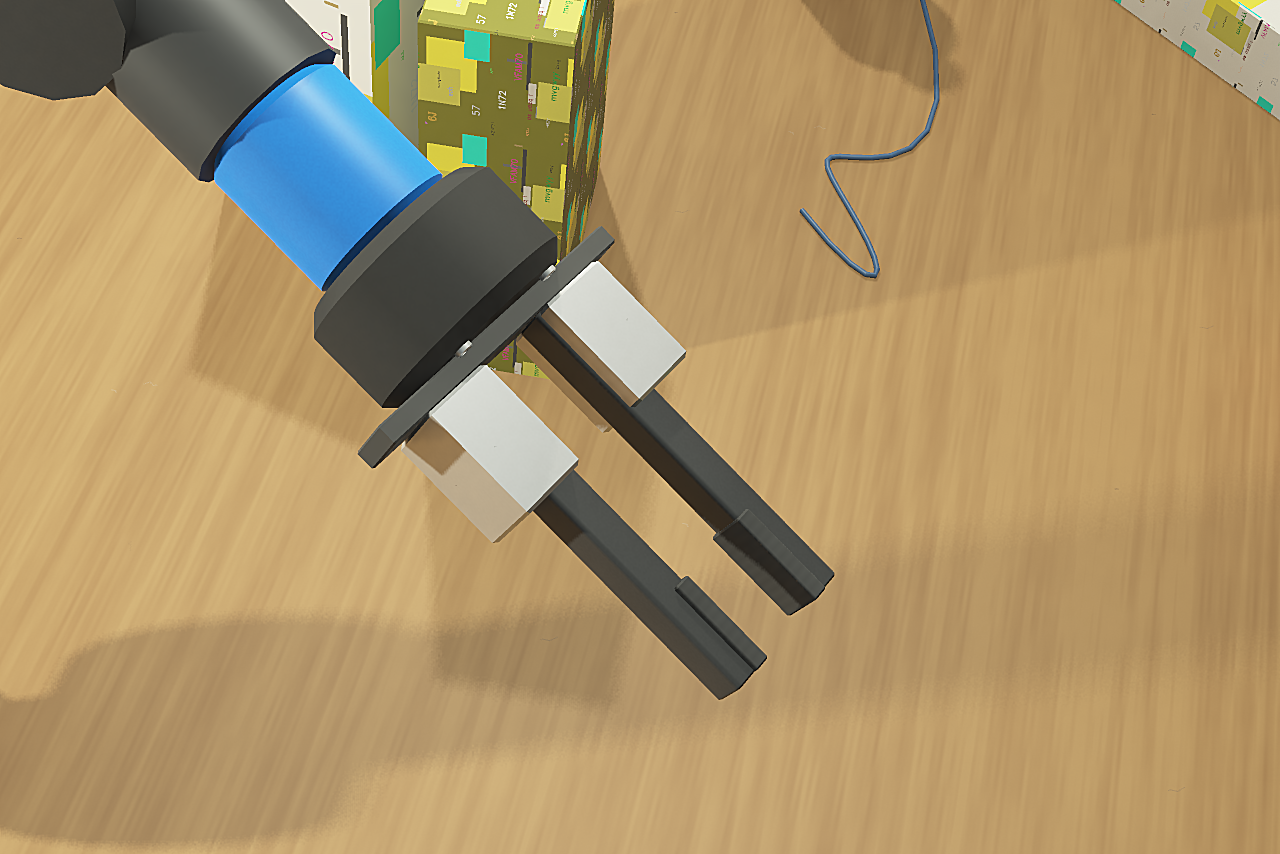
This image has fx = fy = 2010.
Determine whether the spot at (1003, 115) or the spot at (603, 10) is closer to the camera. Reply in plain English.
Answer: Between the spot at (1003, 115) and the spot at (603, 10), the one that comes first in depth is the spot at (603, 10).
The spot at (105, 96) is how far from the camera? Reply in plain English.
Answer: In camera coordinates, the spot at (105, 96) has a depth of 107.9 cm.
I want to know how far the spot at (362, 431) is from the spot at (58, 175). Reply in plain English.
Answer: The vector from the spot at (362, 431) to the spot at (58, 175) has a length of 23.3 cm.
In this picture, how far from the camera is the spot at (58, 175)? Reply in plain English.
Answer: The spot at (58, 175) has a depth from the camera of 103.9 cm.
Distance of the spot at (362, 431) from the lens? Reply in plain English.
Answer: In camera coordinates, the spot at (362, 431) has a depth of 95.0 cm.
